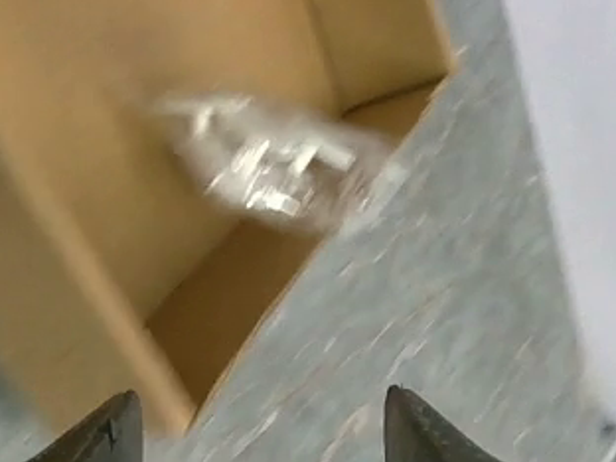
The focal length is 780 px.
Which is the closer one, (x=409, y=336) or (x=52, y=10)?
(x=52, y=10)

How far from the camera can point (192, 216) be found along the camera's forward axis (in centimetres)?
30.9

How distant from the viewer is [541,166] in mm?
625

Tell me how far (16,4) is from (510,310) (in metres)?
0.388

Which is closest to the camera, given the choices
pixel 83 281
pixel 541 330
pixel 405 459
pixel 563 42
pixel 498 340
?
pixel 405 459

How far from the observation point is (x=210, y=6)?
0.341 meters

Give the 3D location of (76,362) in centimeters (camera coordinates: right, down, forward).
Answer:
(-6.2, 3.5, 20.2)

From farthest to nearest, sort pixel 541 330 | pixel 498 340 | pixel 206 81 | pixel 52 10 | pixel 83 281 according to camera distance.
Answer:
pixel 541 330, pixel 498 340, pixel 206 81, pixel 52 10, pixel 83 281

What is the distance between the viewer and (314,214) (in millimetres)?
284

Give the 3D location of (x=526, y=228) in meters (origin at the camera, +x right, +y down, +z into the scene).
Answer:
(0.160, -0.001, 0.582)

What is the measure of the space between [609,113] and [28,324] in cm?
52.7

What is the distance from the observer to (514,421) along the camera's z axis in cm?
51.9

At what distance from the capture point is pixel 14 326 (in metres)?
0.208

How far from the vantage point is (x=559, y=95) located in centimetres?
63.3

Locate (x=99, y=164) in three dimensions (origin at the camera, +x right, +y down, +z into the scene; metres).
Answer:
(-0.075, -0.023, 0.278)

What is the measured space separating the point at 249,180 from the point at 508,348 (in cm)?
30.6

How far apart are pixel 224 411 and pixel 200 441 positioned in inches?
0.69

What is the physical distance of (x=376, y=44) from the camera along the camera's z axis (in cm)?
39.4

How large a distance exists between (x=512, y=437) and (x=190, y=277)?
30.6 centimetres

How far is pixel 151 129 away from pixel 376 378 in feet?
0.597

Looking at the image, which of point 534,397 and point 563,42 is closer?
point 534,397

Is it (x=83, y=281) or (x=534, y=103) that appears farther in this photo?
(x=534, y=103)

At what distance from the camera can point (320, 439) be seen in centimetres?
36.0
